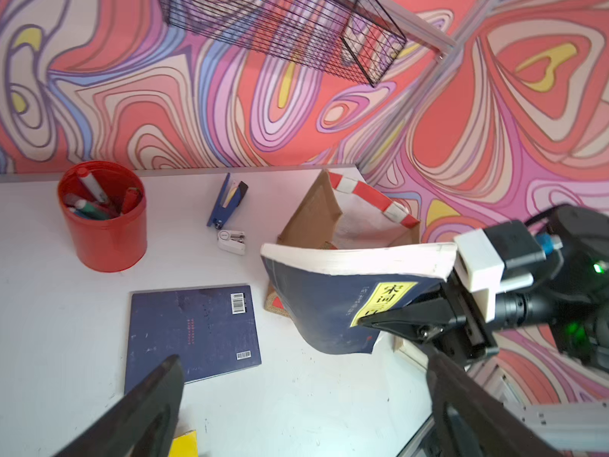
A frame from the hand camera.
> Should the gripper head left in the camera's view if it wants to get sideways closer to the navy book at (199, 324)?
yes
> Would the navy book be on the left or right hand side of a person facing the camera head-on?
right
